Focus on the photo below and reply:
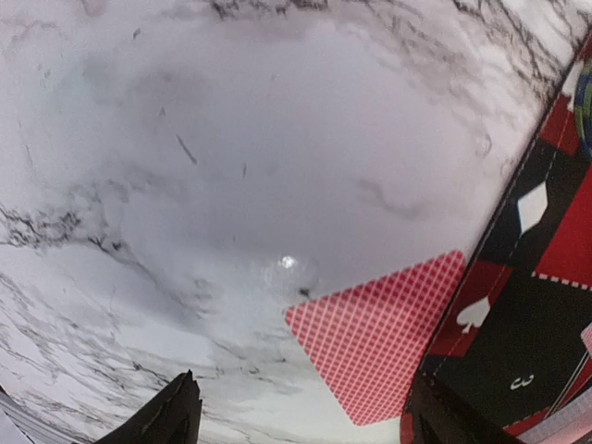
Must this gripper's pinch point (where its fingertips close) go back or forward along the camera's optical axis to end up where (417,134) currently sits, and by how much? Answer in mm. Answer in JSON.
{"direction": "back", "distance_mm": 18}

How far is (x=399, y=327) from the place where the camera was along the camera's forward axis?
0.10m

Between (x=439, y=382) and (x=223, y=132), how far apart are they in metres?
0.09

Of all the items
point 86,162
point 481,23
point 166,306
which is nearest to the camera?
point 481,23

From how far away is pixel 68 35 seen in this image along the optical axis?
0.209 feet

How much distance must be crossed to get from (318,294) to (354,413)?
0.08 meters

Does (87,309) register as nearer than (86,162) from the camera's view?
No

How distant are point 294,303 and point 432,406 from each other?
0.05 metres

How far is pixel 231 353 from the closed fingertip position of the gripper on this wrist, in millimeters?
35

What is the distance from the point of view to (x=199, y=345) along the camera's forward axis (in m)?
0.11

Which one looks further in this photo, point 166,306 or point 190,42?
point 166,306

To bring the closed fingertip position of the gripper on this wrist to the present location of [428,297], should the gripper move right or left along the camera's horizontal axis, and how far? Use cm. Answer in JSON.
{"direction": "right", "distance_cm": 4.2}

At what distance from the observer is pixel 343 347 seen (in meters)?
0.11

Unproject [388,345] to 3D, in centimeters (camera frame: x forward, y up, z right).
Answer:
(10.8, -4.3, 3.2)

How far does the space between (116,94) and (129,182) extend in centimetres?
2.7

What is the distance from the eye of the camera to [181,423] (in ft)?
0.26

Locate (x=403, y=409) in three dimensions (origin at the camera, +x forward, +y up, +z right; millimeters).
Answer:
(125, -85, 48)

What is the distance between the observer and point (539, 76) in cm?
6.4

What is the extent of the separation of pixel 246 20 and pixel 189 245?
0.07 m

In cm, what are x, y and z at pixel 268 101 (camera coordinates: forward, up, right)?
(7.4, 3.2, -0.8)

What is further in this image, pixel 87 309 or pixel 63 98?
pixel 87 309

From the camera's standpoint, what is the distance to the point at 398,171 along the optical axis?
0.08m

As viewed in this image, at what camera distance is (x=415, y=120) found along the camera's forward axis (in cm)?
7.4

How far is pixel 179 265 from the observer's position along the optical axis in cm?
9.6

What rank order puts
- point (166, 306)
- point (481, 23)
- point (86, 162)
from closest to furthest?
point (481, 23) < point (86, 162) < point (166, 306)

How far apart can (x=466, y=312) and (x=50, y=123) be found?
6.13 inches

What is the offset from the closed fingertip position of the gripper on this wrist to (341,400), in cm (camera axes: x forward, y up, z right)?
(3.1, -2.3, 1.7)
